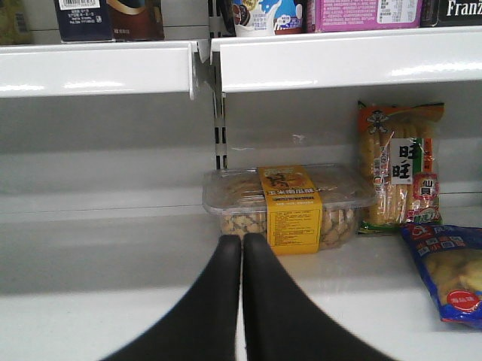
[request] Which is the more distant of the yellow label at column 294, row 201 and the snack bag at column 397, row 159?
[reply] Looks like the snack bag.
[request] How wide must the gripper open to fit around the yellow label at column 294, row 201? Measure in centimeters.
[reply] Best guess: 7.1 centimetres.
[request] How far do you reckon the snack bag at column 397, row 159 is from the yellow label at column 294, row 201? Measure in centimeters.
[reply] They're about 19.2 centimetres apart.
